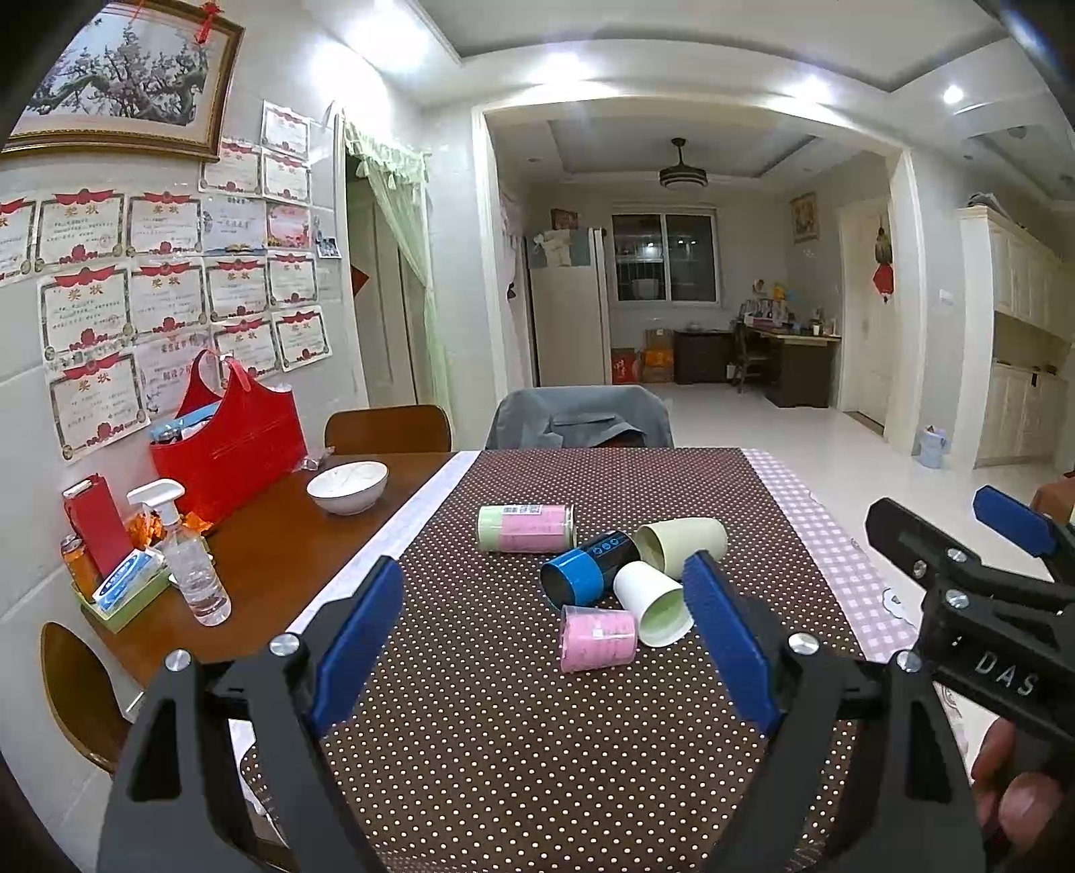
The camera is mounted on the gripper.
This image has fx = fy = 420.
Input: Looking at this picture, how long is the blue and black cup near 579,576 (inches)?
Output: 5 inches
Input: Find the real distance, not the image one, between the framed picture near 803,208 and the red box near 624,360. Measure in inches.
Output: 114 inches
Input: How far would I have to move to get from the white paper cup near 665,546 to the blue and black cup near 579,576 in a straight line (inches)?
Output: 4 inches
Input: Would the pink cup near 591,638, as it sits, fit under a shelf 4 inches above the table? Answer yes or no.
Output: yes
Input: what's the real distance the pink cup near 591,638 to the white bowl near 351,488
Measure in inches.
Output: 24 inches
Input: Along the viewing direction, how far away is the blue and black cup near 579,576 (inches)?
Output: 17 inches
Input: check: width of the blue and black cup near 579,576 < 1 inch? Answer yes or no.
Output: no
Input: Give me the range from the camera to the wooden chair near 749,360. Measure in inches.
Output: 153 inches
